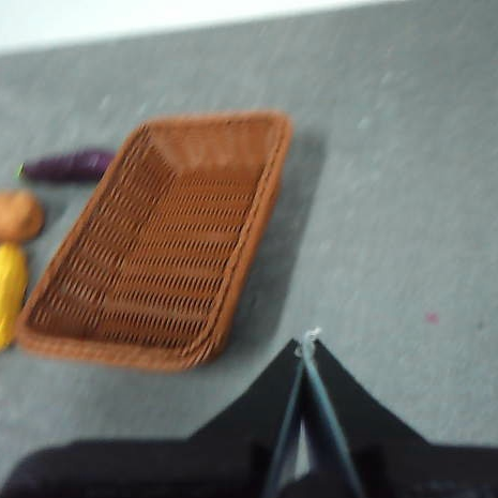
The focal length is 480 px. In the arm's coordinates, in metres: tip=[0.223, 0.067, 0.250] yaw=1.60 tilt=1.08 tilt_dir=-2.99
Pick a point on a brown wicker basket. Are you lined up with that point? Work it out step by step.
Brown wicker basket: at (138, 289)
Going straight down, the gripper lands: below the picture
Gap right in the picture ~ -0.221 m
Gap up in the picture ~ 0.209 m
Picture right, in the arm's axes = (cos(yaw), sin(yaw)) = (cos(1.60), sin(1.60)) = (-0.029, 1.000)
Picture up, in the arm's axes = (-sin(yaw), cos(yaw)) = (-1.000, -0.029)
Move = gap right * picture right + gap up * picture up = -0.221 * (-0.029, 1.000) + 0.209 * (-1.000, -0.029) = (-0.203, -0.227) m
New position = tip + move = (0.223, 0.067) + (-0.203, -0.227) = (0.020, -0.160) m
Length of the move = sqrt((-0.203)**2 + (-0.227)**2) = 0.305 m
Lined up (within 0.02 m)? 0.305 >= 0.02, so no
